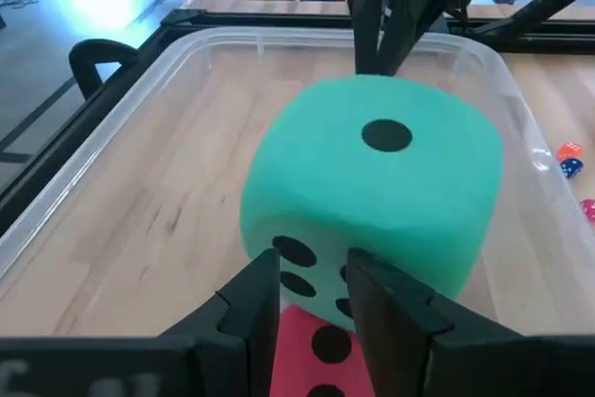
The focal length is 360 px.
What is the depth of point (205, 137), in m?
0.398
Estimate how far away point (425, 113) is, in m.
0.127
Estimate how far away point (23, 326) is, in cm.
25.2
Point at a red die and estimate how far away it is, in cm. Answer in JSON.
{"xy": [318, 364], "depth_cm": 14.9}
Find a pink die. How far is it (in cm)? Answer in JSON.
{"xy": [593, 205], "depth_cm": 29.4}
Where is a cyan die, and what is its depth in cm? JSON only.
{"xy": [375, 180], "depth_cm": 10.7}
